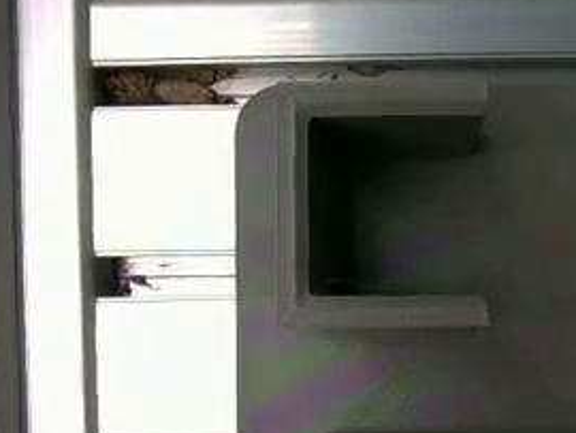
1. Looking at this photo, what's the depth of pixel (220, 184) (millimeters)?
Roughly 181 millimeters from the viewpoint.
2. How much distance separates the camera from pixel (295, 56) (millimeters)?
About 182 millimeters from the camera.
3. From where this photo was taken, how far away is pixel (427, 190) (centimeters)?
The camera is 16.9 centimeters from pixel (427, 190).
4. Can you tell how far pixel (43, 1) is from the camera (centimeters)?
19.1 centimeters, roughly.
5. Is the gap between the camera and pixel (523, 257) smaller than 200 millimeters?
yes
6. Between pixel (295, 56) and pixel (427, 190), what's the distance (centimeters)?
Roughly 4.0 centimeters.
